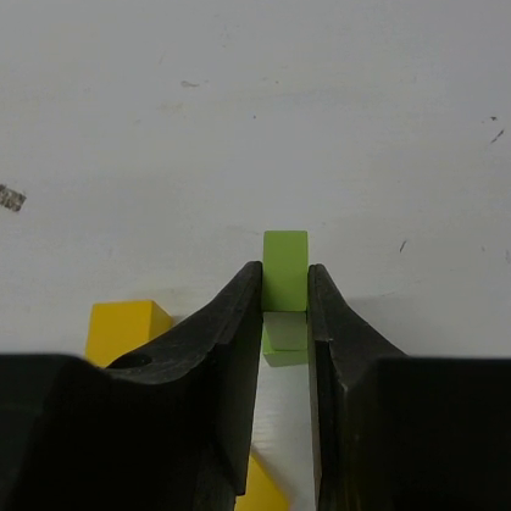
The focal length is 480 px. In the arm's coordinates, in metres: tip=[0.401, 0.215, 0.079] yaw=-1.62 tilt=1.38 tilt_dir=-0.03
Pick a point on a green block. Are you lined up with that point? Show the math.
Green block: pixel (285, 248)
Spot straight below the gripper: (284, 276)
Gap right in the picture ≈ 0.002 m
Gap up in the picture ≈ 0.003 m
Picture right, in the arm's axes = (cos(yaw), sin(yaw)) = (cos(-1.62), sin(-1.62)) = (-0.049, -0.999)
Picture up, in the arm's axes = (-sin(yaw), cos(yaw)) = (0.999, -0.049)
Move = gap right * picture right + gap up * picture up = 0.002 * (-0.049, -0.999) + 0.003 * (0.999, -0.049) = (0.003, -0.002) m
New position = tip + move = (0.401, 0.215) + (0.003, -0.002) = (0.404, 0.213) m
Distance to move = sqrt(0.003^2 + (-0.002)^2) = 0.004 m
Lined up (within 0.02 m)? 0.004 < 0.02, so yes
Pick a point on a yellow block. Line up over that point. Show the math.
Yellow block: pixel (123, 327)
Spot straight below the gripper: (284, 276)
Gap right in the picture ≈ -0.068 m
Gap up in the picture ≈ -0.005 m
Picture right, in the arm's axes = (cos(yaw), sin(yaw)) = (cos(-1.62), sin(-1.62)) = (-0.049, -0.999)
Picture up, in the arm's axes = (-sin(yaw), cos(yaw)) = (0.999, -0.049)
Move = gap right * picture right + gap up * picture up = -0.068 * (-0.049, -0.999) + (-0.005) * (0.999, -0.049) = (-0.002, 0.068) m
New position = tip + move = (0.401, 0.215) + (-0.002, 0.068) = (0.399, 0.283) m
Distance to move = sqrt((-0.002)^2 + 0.068^2) = 0.068 m
Already lined up (within 0.02 m)? 0.068 >= 0.02, so no
